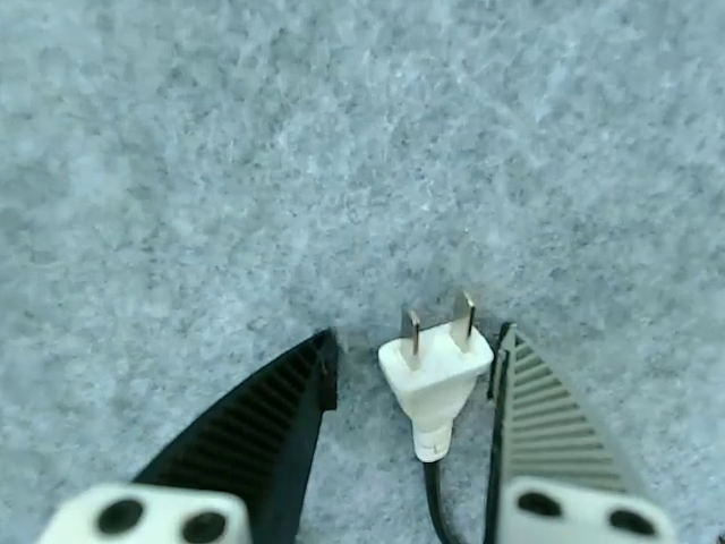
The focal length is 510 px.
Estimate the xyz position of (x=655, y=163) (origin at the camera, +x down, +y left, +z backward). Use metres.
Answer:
(-0.023, -0.061, -0.107)

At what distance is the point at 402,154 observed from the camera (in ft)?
0.319

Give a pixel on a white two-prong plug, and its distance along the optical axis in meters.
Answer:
(436,370), 0.115 meters

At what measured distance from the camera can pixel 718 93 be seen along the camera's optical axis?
0.102 m

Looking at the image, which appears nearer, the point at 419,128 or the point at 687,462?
the point at 419,128

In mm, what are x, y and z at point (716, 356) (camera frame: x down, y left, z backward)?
(23, -97, -141)

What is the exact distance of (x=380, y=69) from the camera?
0.088 m

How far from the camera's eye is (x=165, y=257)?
9.9cm

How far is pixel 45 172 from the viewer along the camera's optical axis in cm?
8.8

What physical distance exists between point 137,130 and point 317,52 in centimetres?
3.3

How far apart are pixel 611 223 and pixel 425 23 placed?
6.0 cm

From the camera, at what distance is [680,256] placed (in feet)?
0.395

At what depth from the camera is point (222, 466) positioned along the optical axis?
3.35 inches

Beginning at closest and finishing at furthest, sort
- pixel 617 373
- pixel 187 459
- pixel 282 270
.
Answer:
pixel 187 459 < pixel 282 270 < pixel 617 373

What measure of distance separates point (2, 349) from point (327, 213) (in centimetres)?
7.1

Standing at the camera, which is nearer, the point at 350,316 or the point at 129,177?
the point at 129,177

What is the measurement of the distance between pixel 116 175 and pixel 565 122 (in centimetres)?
8.4

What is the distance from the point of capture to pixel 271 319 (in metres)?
0.111
